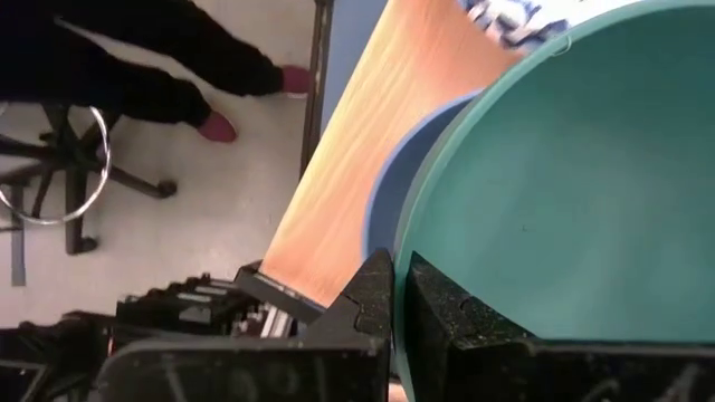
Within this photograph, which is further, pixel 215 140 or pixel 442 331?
pixel 215 140

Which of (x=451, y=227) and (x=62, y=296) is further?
(x=62, y=296)

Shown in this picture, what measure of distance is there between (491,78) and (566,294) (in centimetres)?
15.0

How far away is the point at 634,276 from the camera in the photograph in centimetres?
14.4

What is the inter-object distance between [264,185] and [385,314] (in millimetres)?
1259

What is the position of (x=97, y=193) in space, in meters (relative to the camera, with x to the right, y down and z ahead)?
(-0.910, -0.032, 1.233)

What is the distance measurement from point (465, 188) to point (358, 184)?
132 mm

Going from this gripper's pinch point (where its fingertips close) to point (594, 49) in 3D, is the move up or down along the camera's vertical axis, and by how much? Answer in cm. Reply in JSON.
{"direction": "up", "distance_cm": 6.5}

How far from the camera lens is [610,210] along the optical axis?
0.138m

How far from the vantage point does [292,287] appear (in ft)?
0.829

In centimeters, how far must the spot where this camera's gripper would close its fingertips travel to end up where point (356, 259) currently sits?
14.1

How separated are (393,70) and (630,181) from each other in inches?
6.14

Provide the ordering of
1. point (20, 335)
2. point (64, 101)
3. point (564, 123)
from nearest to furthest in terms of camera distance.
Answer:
1. point (564, 123)
2. point (20, 335)
3. point (64, 101)

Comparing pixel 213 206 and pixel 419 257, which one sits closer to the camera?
pixel 419 257

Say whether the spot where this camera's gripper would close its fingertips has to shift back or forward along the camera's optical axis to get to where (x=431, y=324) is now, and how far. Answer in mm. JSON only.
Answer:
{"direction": "back", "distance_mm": 42}

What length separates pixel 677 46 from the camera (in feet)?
0.354

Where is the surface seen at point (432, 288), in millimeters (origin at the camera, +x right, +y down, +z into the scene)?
(16, 18, 77)

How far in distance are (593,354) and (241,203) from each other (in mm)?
1330

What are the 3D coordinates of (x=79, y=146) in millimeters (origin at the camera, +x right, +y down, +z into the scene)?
(-1008, -202, 1277)

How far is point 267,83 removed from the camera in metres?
1.122

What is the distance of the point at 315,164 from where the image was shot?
0.249 metres

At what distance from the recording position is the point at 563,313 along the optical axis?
0.473ft

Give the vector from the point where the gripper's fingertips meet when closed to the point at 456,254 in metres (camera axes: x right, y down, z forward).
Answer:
(0.024, 0.000, 0.017)

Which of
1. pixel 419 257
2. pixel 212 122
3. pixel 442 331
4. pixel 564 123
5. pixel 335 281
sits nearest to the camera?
pixel 442 331

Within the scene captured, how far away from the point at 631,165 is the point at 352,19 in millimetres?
336

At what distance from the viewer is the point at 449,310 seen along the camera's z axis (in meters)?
0.066

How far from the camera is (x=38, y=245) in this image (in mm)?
1409
